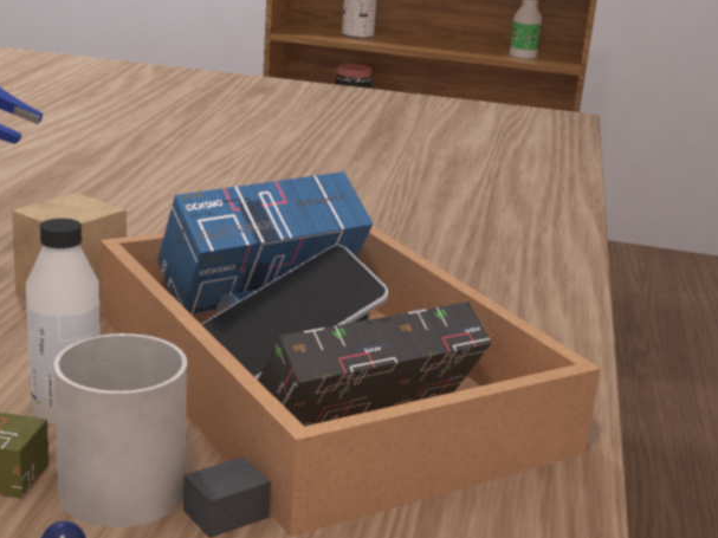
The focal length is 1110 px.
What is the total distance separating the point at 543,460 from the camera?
0.842 m

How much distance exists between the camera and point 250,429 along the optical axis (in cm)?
76.8

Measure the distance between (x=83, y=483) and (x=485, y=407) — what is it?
0.925 feet

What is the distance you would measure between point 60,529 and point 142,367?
0.139 metres

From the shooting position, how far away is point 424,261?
1.015 metres

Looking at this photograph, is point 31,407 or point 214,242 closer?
point 31,407

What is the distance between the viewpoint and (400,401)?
0.888 metres

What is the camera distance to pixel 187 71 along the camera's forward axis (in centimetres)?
201.6

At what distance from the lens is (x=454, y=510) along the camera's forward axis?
30.68 inches

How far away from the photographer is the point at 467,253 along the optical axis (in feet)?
4.120

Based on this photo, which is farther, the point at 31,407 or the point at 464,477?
the point at 31,407

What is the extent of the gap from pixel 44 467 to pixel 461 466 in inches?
11.75

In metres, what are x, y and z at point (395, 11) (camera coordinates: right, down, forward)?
(0.077, -0.541, 2.332)

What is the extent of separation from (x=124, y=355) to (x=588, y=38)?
1556 millimetres

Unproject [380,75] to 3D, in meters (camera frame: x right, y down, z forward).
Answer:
(0.046, -0.417, 2.387)

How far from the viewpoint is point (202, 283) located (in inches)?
37.12
